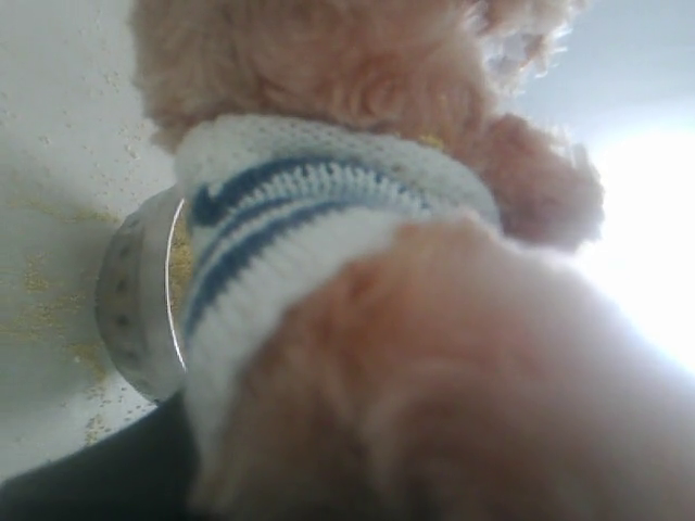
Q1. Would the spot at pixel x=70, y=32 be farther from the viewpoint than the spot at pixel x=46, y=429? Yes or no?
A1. Yes.

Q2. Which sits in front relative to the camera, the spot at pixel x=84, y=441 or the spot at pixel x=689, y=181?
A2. The spot at pixel x=84, y=441.

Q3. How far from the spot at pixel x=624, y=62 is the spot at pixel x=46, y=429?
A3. 88.3 cm.

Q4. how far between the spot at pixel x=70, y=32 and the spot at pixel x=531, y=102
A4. 76.0 cm.

